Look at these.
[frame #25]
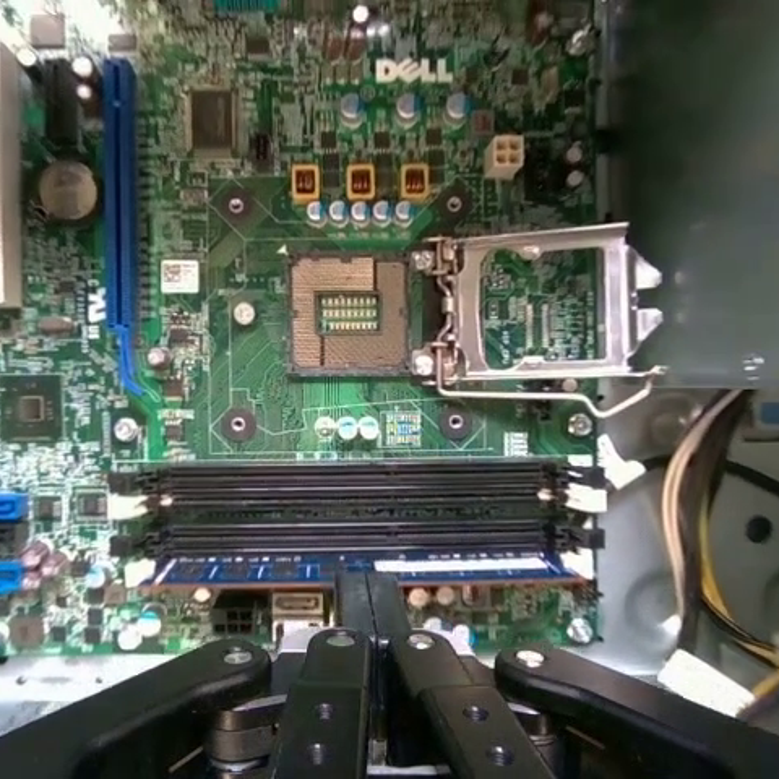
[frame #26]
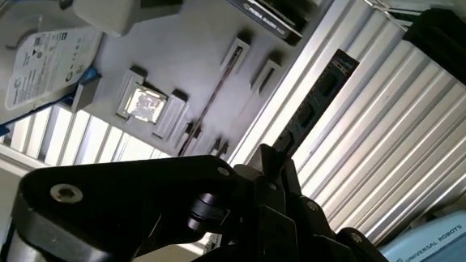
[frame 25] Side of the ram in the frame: left.
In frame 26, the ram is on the right.
